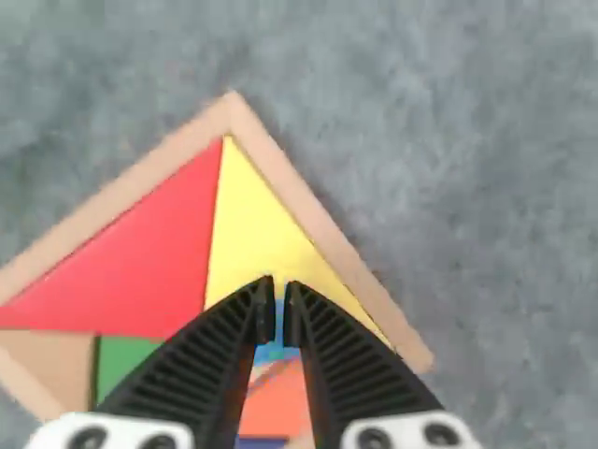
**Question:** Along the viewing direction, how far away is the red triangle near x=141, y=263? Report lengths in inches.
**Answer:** 5.5

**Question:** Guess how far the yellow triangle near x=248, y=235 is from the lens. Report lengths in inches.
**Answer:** 5.5

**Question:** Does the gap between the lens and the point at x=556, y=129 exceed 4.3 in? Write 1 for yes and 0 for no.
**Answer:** 1

